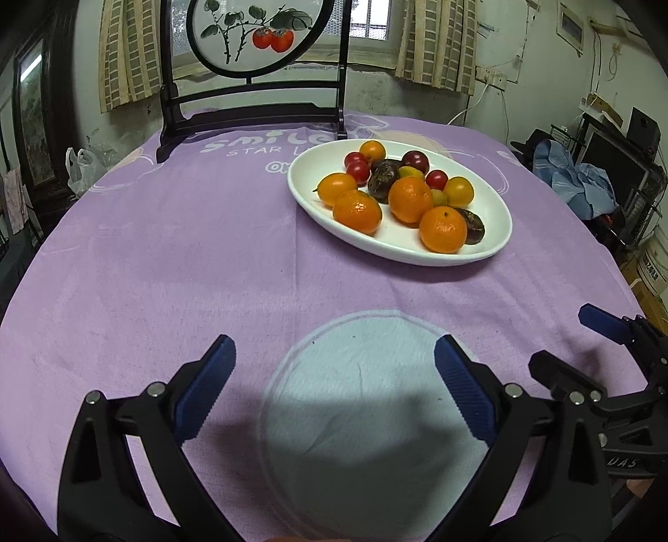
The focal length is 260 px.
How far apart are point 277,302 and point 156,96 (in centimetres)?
123.7

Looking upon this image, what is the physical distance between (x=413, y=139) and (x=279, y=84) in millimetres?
267

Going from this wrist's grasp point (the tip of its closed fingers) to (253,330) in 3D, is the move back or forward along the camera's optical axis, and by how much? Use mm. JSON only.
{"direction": "forward", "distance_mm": 34}

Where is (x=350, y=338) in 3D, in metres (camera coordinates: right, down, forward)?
(0.011, 0.049, 0.166)

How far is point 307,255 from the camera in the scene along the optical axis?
216mm

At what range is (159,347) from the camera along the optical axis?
0.145 metres

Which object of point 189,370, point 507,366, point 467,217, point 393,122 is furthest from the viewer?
point 393,122

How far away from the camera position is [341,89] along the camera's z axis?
1.251ft

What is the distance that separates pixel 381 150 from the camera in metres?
0.317

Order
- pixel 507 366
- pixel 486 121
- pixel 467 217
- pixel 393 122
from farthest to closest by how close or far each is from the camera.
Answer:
pixel 486 121 → pixel 393 122 → pixel 467 217 → pixel 507 366

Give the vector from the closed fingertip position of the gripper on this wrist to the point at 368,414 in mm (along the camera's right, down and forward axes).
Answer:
(20, 52, 0)

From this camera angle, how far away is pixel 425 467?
0.344 feet

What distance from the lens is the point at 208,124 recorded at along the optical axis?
0.410m

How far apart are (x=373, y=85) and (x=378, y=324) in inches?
42.21

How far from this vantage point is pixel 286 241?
226 millimetres

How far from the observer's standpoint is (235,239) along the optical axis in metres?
0.224

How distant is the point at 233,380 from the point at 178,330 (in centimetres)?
5.8

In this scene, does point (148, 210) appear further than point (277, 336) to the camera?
Yes

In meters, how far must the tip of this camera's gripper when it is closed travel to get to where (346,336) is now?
0.040

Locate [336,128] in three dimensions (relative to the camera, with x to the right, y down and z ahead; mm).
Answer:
(5, -243, 411)

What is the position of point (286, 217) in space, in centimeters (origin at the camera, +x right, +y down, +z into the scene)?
(-4.7, -4.8, 24.9)

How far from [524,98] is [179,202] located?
1.522m

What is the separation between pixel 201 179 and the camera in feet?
0.986

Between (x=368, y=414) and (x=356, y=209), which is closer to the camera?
(x=368, y=414)

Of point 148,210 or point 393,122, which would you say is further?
point 393,122

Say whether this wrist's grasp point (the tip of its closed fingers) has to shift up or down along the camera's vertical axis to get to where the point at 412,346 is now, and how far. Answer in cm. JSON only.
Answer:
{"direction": "down", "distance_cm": 2.1}

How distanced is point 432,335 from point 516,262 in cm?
15.2
